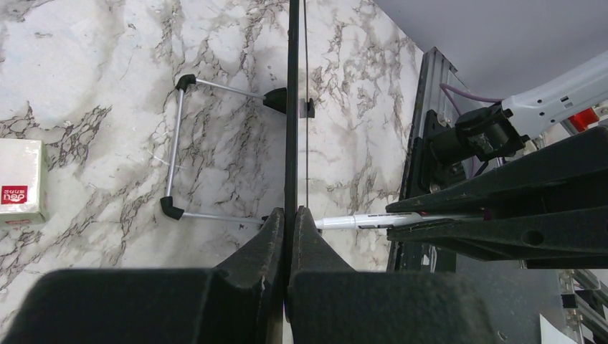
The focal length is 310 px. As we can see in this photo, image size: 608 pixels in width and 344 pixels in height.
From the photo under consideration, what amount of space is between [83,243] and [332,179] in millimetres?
280

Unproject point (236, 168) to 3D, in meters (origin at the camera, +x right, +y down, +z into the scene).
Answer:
(-0.078, -0.009, 0.346)

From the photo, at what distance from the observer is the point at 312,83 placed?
0.462m

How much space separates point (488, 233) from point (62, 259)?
0.296 meters

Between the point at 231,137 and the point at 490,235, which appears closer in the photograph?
the point at 490,235

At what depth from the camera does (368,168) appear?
472mm

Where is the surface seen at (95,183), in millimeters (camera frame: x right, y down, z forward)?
(-181, 6, 263)

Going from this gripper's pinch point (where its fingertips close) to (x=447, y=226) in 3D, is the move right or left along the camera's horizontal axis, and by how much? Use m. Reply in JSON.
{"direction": "right", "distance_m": 0.091}

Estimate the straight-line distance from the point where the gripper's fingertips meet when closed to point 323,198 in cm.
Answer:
25.4

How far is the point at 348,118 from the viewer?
1.586 ft

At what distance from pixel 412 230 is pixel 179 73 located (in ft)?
0.966

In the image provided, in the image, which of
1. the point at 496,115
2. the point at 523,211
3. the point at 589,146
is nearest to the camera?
the point at 589,146

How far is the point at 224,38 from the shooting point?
0.395 meters

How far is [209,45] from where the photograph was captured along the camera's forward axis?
14.88 inches

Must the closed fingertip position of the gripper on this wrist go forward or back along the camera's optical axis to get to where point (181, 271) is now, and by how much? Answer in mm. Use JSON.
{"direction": "back", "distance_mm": 114}

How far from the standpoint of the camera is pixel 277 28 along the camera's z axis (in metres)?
0.460

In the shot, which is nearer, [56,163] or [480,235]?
[480,235]

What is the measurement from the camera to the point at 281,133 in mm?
399

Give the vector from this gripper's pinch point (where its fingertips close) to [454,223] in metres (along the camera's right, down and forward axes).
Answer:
(0.095, 0.009, 0.035)

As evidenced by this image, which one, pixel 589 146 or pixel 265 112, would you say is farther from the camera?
pixel 265 112

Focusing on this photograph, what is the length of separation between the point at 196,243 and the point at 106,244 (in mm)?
73

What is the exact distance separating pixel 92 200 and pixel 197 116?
132 mm

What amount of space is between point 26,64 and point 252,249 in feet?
0.998

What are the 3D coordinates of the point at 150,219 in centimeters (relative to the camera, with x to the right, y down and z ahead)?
(-14.1, 3.9, 27.8)

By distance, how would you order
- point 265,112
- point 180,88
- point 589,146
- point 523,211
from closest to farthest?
1. point 589,146
2. point 523,211
3. point 180,88
4. point 265,112

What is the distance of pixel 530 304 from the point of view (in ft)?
1.997

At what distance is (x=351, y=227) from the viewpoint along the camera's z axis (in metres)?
0.200
